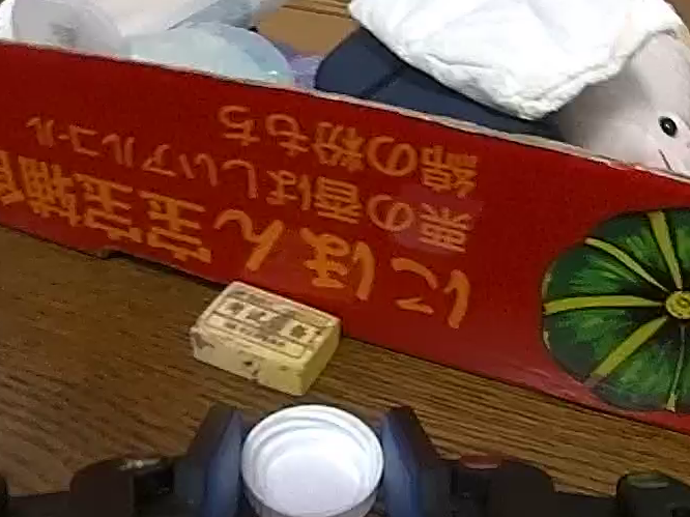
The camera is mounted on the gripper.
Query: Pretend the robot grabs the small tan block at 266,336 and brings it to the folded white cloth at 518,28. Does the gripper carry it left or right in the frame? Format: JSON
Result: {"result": "right"}
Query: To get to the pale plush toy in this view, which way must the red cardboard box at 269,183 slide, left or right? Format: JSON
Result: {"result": "right"}
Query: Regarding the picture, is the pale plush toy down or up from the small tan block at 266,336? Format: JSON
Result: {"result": "up"}
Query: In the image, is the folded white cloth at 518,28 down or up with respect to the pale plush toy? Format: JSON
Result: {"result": "up"}
